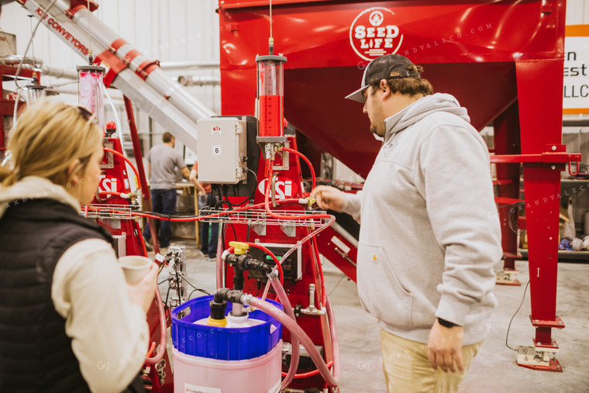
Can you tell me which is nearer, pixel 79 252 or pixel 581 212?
pixel 79 252

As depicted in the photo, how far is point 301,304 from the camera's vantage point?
238 cm

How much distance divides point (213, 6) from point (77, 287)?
743 cm

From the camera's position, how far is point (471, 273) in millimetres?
1092

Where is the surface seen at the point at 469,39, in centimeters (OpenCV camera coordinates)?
(108, -97, 262)

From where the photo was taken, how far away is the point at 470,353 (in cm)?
125

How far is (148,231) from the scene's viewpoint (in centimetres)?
663

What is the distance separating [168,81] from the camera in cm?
304

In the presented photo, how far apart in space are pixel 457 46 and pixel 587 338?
97.1 inches

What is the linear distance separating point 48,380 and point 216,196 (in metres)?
1.51

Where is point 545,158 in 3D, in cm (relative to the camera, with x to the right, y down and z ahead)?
(156, -24, 264)

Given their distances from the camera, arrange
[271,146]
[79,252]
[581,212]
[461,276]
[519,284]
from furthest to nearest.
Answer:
[581,212] > [519,284] > [271,146] > [461,276] > [79,252]

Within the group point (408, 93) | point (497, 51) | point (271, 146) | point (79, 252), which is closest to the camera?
point (79, 252)

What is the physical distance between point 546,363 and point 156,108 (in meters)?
3.19

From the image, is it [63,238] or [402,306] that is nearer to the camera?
[63,238]

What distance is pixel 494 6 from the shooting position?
257 cm

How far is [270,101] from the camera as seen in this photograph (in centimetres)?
205

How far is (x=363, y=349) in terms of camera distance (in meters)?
3.07

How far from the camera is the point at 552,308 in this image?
276 centimetres

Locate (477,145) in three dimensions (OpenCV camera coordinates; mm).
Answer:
(508, -142, 1181)

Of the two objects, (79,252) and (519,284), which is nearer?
(79,252)

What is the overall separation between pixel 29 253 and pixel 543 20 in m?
2.89

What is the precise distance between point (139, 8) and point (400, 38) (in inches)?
250
